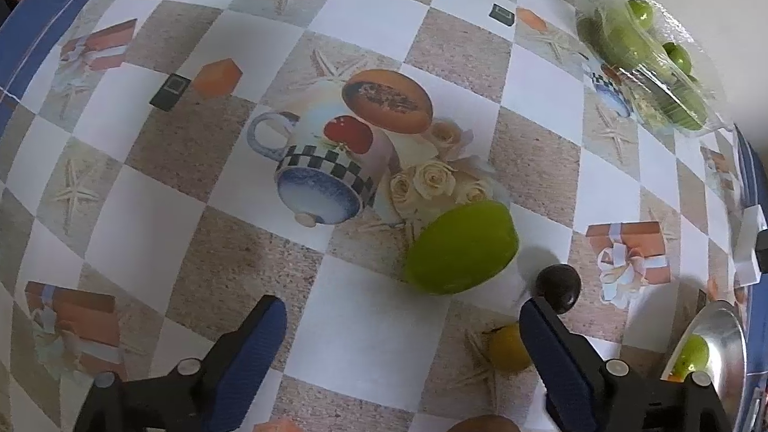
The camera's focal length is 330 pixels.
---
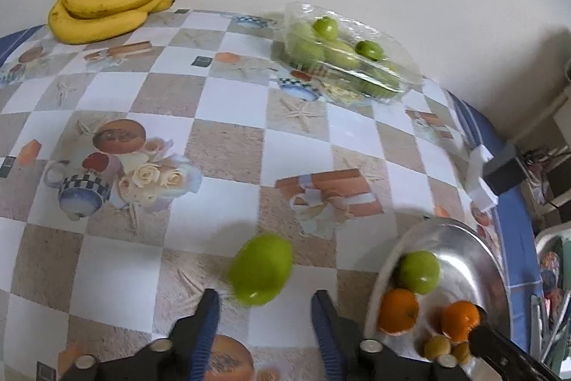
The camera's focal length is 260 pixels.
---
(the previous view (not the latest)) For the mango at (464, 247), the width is 35 millimeters.
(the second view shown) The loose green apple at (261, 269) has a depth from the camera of 156 millimeters.
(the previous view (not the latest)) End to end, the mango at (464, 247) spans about 53 millimeters.
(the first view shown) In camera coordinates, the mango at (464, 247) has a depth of 134 millimeters.
